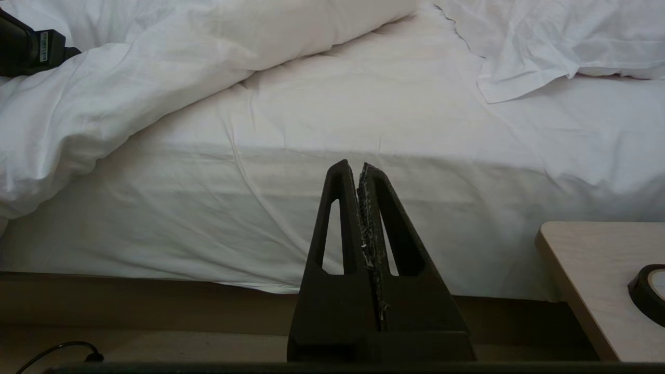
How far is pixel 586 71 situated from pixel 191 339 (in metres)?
0.826

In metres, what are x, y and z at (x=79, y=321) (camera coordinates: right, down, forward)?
(-0.534, 0.278, 0.704)

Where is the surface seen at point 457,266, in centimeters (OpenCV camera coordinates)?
(16.0, 10.1, 43.9)

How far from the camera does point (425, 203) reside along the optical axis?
39.6 cm

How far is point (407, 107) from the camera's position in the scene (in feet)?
1.379

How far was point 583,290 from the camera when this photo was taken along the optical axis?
1.013 feet

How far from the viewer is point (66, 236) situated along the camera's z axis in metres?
0.483

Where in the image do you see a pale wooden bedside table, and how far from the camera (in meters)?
(587, 270), 0.322 meters

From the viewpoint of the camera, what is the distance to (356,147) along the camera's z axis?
383 mm

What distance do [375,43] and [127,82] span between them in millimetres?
428

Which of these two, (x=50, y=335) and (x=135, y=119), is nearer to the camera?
(x=135, y=119)

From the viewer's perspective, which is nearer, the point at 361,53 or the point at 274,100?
the point at 274,100

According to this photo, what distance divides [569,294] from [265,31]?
0.467 m

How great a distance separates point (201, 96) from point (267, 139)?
11.6 cm

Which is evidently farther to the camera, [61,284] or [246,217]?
[61,284]

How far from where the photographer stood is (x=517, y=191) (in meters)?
0.380

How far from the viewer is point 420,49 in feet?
1.907

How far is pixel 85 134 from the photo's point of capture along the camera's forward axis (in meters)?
0.354
